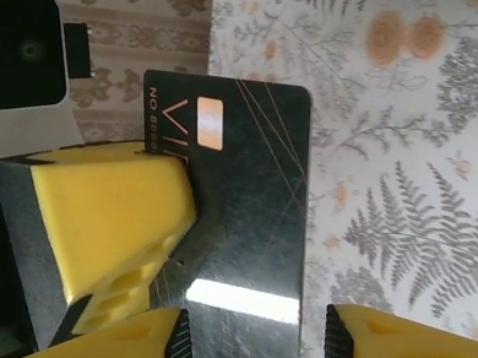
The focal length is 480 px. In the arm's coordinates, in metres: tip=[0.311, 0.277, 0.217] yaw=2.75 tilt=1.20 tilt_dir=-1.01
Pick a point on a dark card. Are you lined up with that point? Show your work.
Dark card: at (239, 133)
Going straight down, the gripper lands at: (291, 322)
Gap right in the picture ≈ -0.001 m
Gap up in the picture ≈ 0.039 m
Picture right, in the arm's axes = (cos(yaw), sin(yaw)) = (cos(2.75), sin(2.75)) = (-0.924, 0.382)
Picture up, in the arm's axes = (-sin(yaw), cos(yaw)) = (-0.382, -0.924)
Move = gap right × picture right + gap up × picture up = -0.001 × (-0.924, 0.382) + 0.039 × (-0.382, -0.924) = (-0.014, -0.036) m
Target = tip + move = (0.311, 0.277) + (-0.014, -0.036) = (0.297, 0.241) m
Length of the move = √((-0.014)² + (-0.036)²) = 0.039 m
Lined up (within 0.02 m)? 0.039 ≥ 0.02, so no
